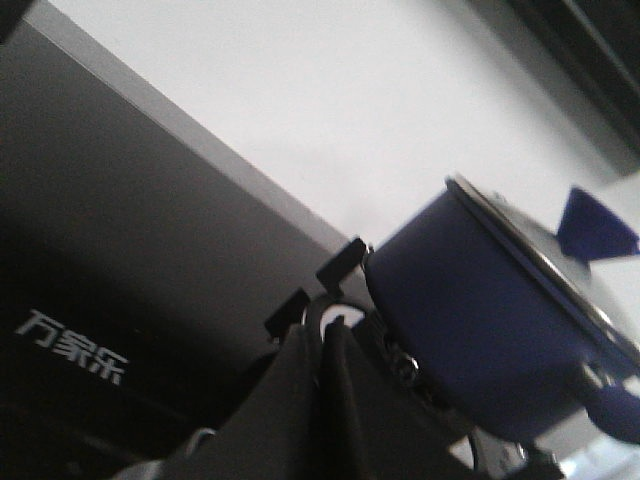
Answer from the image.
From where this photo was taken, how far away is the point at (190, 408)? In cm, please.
I'd estimate 24.6 centimetres.
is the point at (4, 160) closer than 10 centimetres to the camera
No.
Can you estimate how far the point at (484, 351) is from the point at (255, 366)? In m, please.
About 0.136 metres, straight-line.
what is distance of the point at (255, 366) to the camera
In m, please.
About 0.307 metres from the camera.
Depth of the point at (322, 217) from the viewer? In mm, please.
The camera is 597 millimetres from the point at (322, 217).
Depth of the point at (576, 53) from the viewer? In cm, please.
That's 47.2 centimetres.
